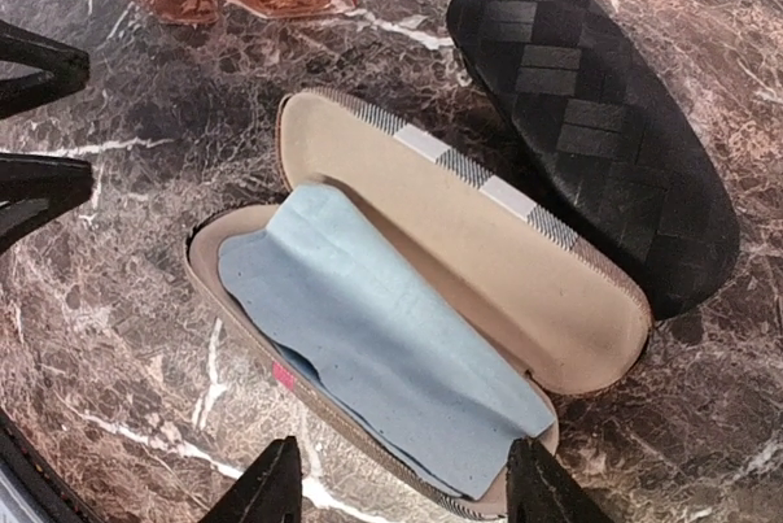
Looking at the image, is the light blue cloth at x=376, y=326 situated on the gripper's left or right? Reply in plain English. To reach the light blue cloth at x=376, y=326, the hand has to go left.
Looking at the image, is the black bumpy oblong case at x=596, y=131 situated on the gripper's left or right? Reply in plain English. To reach the black bumpy oblong case at x=596, y=131, the hand has to go right.
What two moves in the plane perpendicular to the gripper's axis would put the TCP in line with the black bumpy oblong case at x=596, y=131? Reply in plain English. The sideways and vertical offset from the gripper's axis to the black bumpy oblong case at x=596, y=131 is 7 cm to the right and 6 cm up.
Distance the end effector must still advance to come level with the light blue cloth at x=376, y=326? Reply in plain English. Ignoring sideways offset, the light blue cloth at x=376, y=326 is ahead of the fingertips along the approach axis by 7 cm.
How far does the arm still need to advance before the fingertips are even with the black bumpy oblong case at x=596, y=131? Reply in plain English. The along-axis distance from the fingertips to the black bumpy oblong case at x=596, y=131 works out to 8 cm.
